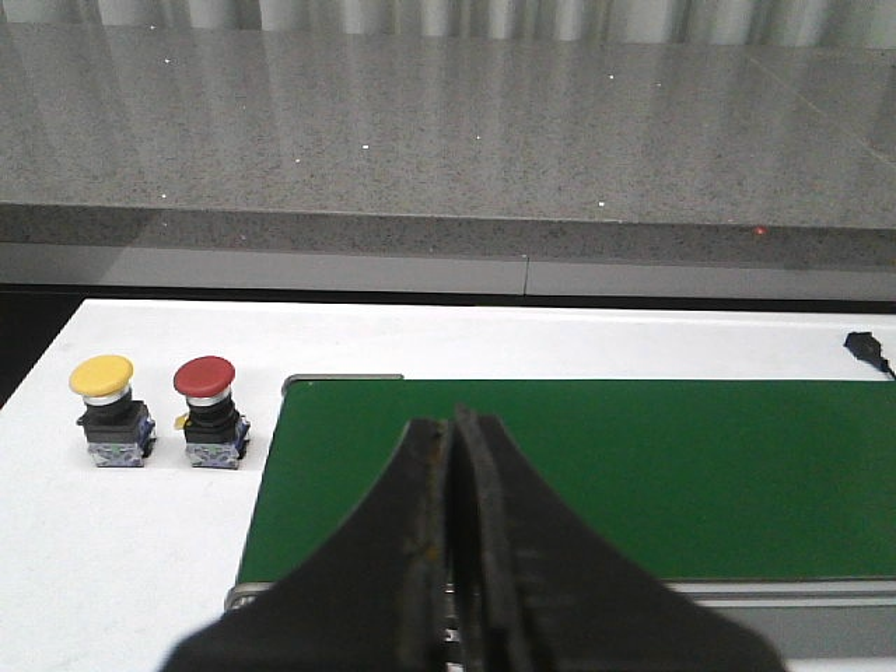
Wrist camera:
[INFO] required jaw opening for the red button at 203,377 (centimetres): 4
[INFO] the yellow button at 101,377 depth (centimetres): 45
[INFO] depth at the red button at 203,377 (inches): 18
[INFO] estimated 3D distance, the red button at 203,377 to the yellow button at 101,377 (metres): 0.06
